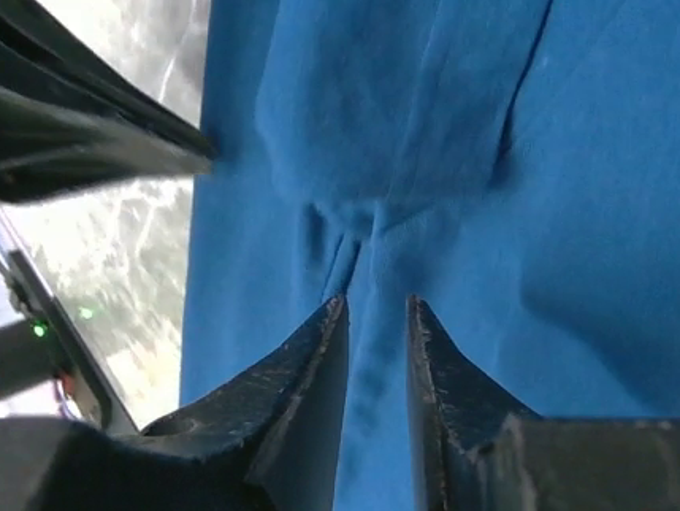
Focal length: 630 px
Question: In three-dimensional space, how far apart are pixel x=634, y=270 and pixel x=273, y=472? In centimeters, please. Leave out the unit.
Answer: 11

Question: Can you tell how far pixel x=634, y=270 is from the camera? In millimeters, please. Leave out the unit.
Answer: 148

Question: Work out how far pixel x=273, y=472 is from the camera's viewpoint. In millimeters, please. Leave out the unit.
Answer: 77

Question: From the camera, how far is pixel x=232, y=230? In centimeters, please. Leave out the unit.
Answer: 28

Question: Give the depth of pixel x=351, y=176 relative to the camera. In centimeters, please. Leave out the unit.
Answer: 17

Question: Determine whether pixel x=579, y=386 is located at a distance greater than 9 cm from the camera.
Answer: yes

